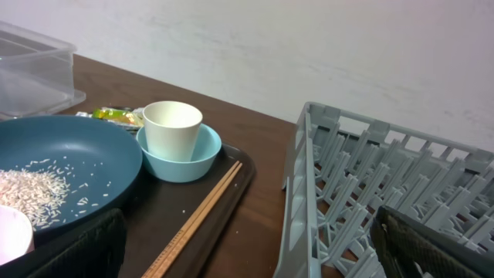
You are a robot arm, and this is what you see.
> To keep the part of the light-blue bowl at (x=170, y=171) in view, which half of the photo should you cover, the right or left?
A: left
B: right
B
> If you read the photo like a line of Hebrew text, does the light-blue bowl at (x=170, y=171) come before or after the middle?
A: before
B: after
B
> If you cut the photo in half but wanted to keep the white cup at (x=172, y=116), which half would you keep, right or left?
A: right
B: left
B
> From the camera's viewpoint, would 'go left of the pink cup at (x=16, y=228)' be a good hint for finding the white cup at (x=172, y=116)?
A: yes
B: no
B
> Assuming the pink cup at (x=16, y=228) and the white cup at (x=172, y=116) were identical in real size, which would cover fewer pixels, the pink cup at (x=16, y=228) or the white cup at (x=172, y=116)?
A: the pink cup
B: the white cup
B
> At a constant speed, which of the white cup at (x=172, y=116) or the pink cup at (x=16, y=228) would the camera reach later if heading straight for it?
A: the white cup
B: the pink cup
A
